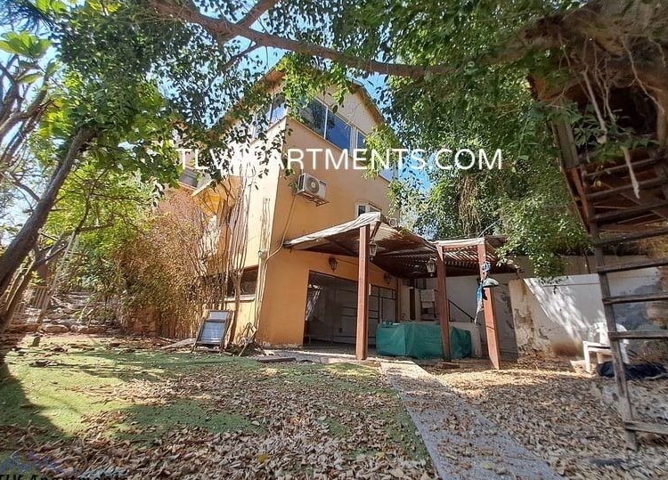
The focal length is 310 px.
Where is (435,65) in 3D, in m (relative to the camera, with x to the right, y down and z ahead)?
(0.93, -1.59, 2.76)

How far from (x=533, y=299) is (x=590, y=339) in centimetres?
121

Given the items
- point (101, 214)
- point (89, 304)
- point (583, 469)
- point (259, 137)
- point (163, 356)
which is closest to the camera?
point (583, 469)

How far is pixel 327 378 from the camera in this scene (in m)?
3.83

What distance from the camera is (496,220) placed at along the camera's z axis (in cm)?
732

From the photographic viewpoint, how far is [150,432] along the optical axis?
2.01 meters

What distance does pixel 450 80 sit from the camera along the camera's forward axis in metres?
2.50

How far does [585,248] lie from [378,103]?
590 centimetres

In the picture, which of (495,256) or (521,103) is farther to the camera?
(495,256)

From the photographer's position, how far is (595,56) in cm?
208

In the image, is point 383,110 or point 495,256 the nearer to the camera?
point 383,110

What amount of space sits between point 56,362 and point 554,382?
646cm

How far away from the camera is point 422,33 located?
2802 mm

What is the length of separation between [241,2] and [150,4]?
878mm

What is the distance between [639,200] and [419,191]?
4.78m

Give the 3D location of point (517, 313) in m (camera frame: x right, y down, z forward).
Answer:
(4.22, 1.69, 7.10)

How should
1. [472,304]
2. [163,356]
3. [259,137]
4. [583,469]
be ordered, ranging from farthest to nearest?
1. [472,304]
2. [163,356]
3. [259,137]
4. [583,469]

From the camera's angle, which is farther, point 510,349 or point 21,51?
point 510,349

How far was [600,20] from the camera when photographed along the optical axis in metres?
1.91

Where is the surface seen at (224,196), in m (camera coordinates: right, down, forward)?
(-3.05, -1.23, 8.66)

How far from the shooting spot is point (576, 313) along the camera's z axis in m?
6.26

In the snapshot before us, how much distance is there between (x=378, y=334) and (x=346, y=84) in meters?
5.62

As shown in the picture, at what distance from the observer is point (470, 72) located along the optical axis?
6.74 feet
